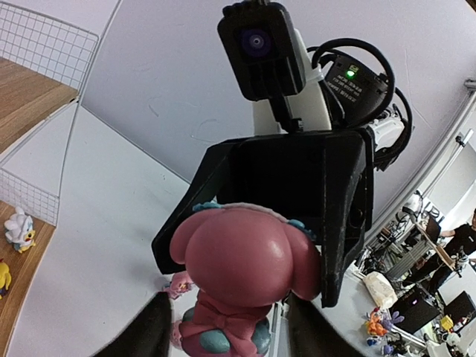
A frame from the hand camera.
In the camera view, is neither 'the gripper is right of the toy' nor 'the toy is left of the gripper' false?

Yes.

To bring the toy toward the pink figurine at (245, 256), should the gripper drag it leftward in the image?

No.

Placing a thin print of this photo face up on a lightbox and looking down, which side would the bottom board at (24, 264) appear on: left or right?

Left.

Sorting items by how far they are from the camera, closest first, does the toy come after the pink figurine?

Yes.

